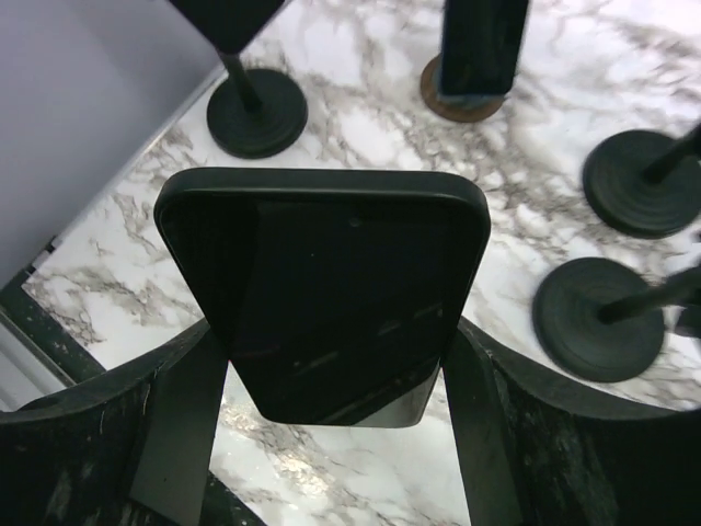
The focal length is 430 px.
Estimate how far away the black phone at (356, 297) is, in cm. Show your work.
True size ≈ 7.3 cm
Edge pixels: (194, 294), (465, 300)
Apparent size = √((465 - 194)² + (300 - 294)²) = 271 px
Distance = focal length · true size / apparent size = 430 · 7.3 / 271 = 11.6 cm
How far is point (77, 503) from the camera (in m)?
0.068
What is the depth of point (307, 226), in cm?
9.6
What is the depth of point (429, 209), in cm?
9.1
